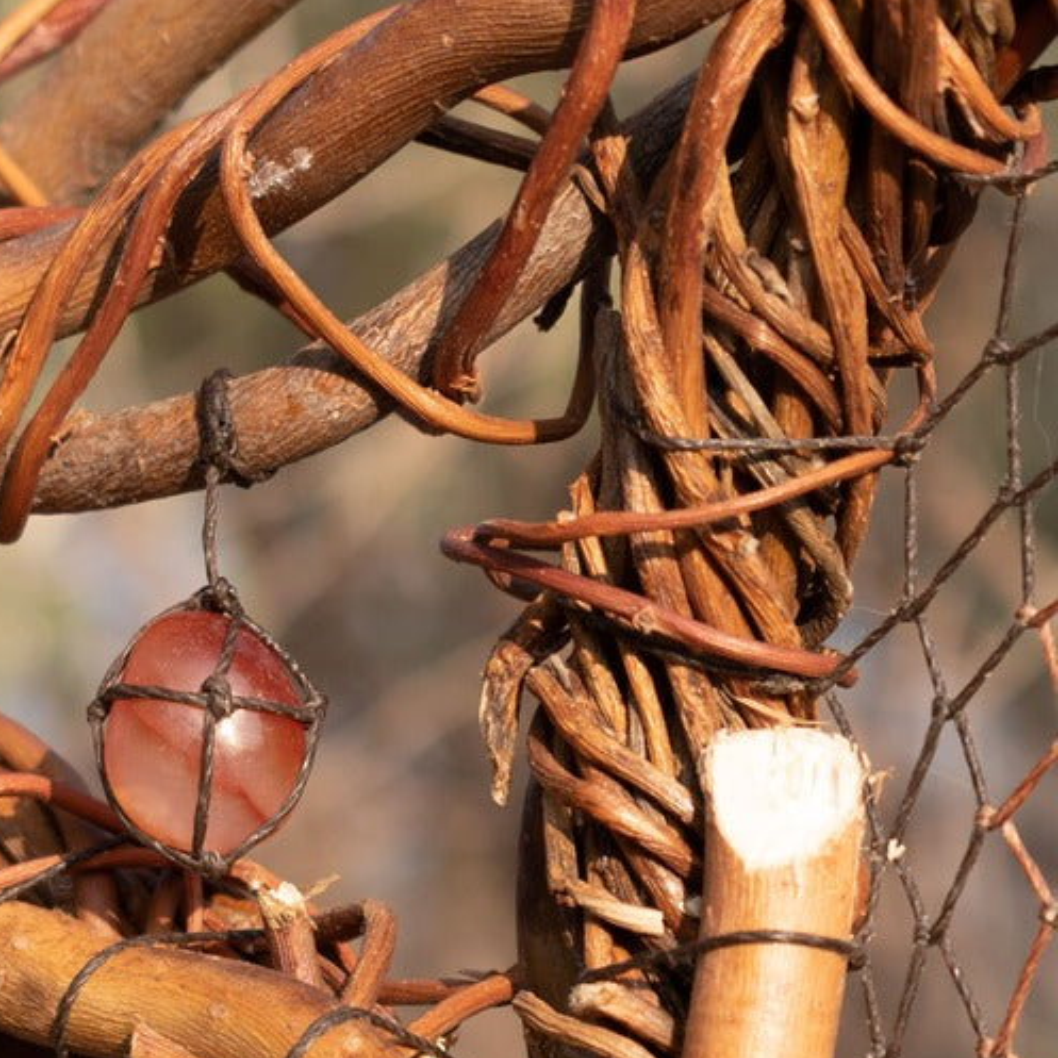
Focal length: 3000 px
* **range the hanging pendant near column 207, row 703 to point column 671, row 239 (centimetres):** 6.7
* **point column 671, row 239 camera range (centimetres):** 28.4
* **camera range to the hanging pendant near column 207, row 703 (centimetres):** 30.9
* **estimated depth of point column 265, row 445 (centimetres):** 32.0
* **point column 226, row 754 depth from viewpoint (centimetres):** 31.1
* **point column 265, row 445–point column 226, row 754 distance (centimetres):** 3.4
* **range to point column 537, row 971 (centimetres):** 30.8
